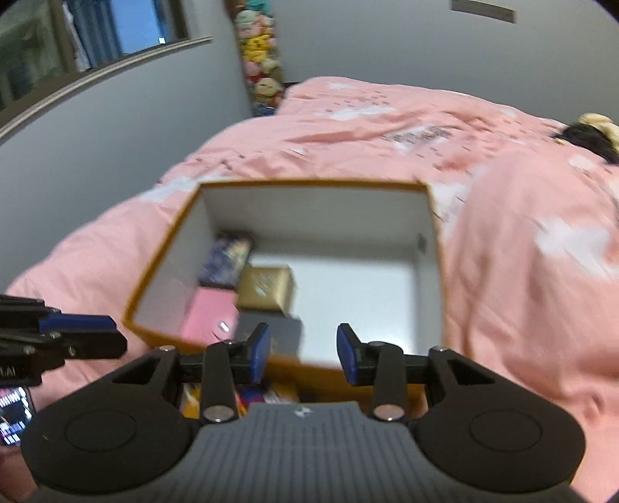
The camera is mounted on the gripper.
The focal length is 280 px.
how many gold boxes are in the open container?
Just one
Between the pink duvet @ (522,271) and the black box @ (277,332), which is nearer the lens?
the pink duvet
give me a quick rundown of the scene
A large open box with a white interior sits on a bed with pink bedding, holding a few small boxes on its left side. Black gripper parts fill the bottom of the view. Behind the bed are grey walls, a window on the left and a column of plush toys in the corner.
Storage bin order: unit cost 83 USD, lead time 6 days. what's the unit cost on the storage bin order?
83 USD
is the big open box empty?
No, there are some small items inside it.
